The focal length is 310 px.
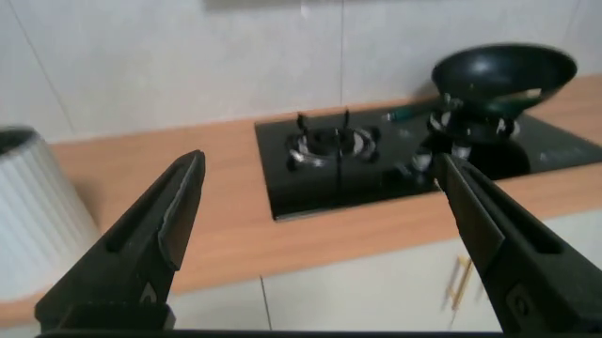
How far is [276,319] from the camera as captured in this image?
55.6cm

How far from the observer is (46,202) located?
0.438 m

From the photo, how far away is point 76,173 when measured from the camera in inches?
26.80

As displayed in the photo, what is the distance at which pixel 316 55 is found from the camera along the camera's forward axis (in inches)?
33.76

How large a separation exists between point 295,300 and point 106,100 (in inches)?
27.40

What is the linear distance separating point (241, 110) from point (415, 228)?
1.945ft

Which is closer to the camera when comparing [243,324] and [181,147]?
[243,324]

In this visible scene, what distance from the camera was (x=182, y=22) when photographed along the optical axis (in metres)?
0.737

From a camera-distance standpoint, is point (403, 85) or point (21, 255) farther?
point (403, 85)

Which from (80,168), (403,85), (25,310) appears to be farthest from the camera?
(403,85)

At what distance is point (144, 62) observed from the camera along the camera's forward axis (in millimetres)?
767

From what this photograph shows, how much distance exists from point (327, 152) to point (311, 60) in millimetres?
343

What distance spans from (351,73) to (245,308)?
0.698 metres

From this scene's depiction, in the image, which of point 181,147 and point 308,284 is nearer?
point 308,284

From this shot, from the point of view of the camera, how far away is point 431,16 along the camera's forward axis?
874 mm

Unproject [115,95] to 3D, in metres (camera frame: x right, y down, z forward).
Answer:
(-0.481, -0.188, 0.794)

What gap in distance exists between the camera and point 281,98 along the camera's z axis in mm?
900

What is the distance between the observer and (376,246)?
48.9 centimetres

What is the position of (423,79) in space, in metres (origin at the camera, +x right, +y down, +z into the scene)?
(0.397, -0.284, 0.983)

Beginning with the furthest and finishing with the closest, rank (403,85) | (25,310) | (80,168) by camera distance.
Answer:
1. (403,85)
2. (80,168)
3. (25,310)

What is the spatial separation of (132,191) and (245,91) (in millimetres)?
407

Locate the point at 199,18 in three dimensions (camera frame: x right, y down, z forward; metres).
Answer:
(-0.243, -0.363, 0.742)

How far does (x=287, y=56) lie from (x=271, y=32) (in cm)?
7.6
